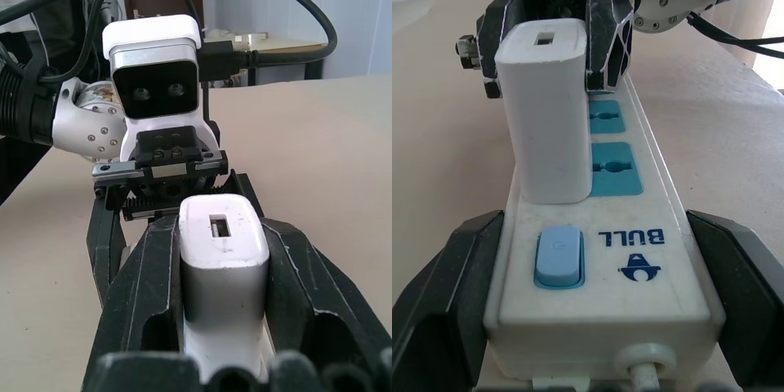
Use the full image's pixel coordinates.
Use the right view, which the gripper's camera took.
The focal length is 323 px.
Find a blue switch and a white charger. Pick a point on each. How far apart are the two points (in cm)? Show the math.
Blue switch: pixel (558, 258), depth ≈ 8.0 cm
White charger: pixel (546, 114), depth ≈ 8.4 cm
Offset in the image plane ≈ 3.7 cm
Depth offset = 8.4 - 8.0 = 0.4 cm
Straight-line distance = sqrt(offset in the image plane^2 + depth offset^2) = sqrt(3.7^2 + 0.4^2) = 3.7 cm
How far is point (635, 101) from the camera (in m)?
0.157
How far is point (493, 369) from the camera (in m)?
0.090
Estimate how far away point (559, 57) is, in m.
0.077
